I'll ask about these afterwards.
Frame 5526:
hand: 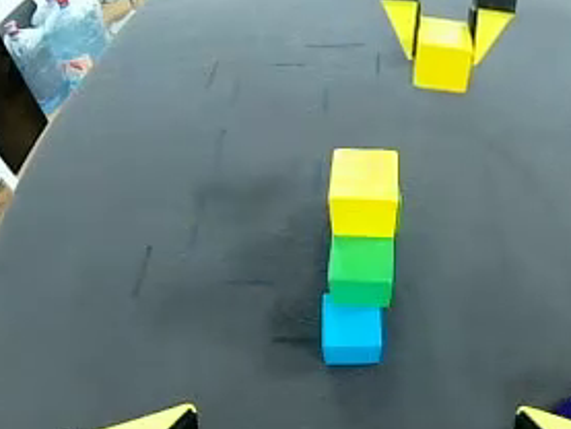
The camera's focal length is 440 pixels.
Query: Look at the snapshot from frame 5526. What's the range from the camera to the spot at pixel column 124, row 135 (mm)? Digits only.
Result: 387
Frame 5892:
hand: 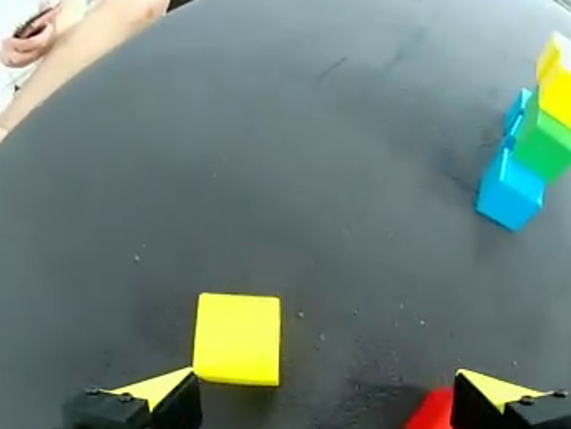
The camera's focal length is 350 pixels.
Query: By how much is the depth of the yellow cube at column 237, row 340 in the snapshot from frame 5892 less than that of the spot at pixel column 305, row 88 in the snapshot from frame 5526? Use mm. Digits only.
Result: 266
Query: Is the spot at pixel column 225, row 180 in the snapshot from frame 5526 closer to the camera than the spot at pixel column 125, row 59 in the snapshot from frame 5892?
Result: No.
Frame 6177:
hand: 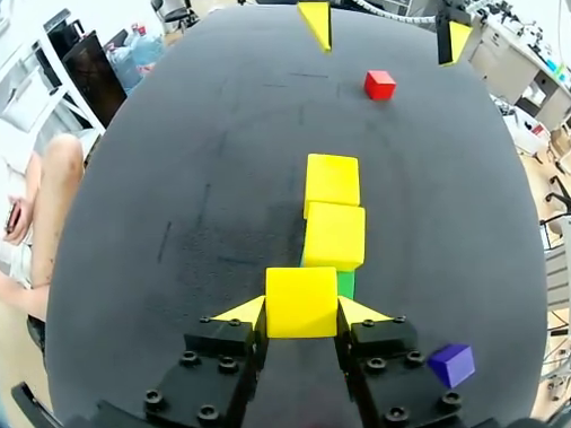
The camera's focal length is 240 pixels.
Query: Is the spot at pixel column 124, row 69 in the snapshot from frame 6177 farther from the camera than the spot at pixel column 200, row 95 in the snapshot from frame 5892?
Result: Yes.
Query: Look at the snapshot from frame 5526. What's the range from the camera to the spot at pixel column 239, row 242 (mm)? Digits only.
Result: 292
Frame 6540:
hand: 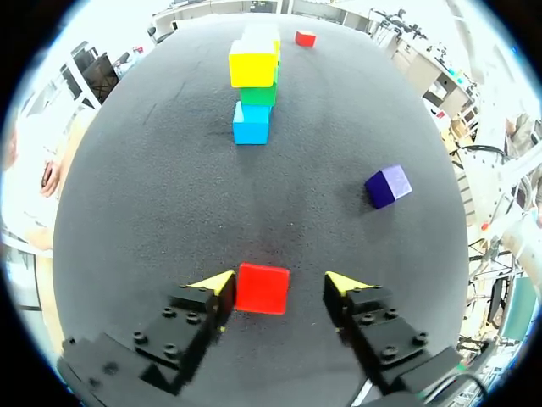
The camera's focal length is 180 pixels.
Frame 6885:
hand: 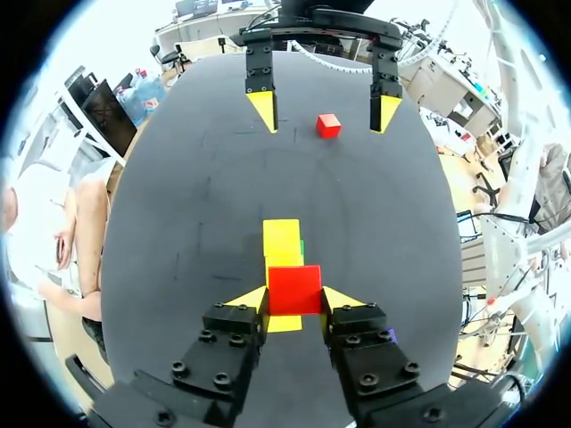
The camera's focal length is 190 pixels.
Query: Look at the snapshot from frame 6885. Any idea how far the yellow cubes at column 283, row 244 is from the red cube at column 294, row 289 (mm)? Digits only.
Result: 53
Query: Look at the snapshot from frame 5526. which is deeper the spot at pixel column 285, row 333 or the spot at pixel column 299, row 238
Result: spot at pixel column 299, row 238
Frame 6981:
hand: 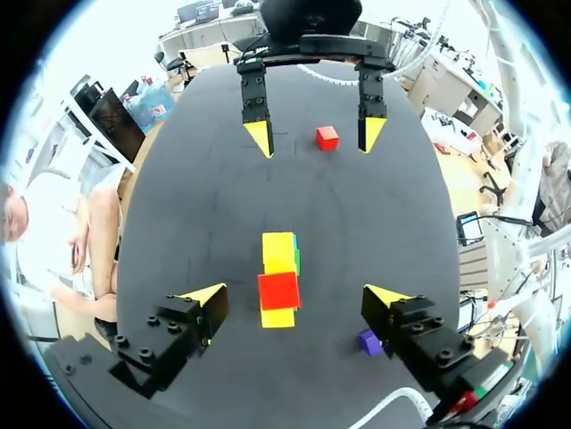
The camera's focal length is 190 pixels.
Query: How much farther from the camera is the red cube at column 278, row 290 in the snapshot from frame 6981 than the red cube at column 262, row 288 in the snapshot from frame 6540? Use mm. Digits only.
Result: 40
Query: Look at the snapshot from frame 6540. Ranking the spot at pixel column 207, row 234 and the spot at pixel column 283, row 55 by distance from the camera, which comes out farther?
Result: spot at pixel column 283, row 55
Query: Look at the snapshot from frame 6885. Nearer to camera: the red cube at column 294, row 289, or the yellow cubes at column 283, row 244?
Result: red cube
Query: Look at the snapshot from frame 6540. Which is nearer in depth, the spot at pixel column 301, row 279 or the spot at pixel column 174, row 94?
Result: spot at pixel column 301, row 279
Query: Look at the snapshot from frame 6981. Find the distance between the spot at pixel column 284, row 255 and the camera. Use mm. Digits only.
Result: 179
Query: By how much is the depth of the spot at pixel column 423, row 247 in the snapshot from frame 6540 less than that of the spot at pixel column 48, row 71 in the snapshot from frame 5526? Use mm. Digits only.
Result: 1582
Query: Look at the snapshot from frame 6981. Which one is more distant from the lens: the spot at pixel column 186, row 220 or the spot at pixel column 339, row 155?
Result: spot at pixel column 339, row 155
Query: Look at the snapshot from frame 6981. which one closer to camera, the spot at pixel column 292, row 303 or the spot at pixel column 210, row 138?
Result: spot at pixel column 292, row 303
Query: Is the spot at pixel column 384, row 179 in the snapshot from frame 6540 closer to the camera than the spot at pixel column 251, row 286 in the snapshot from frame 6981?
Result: Yes.
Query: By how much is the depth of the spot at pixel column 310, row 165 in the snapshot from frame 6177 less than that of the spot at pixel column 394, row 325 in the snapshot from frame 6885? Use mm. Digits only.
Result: 79
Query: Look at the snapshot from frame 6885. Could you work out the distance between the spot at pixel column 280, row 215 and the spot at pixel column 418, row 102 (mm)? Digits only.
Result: 1995
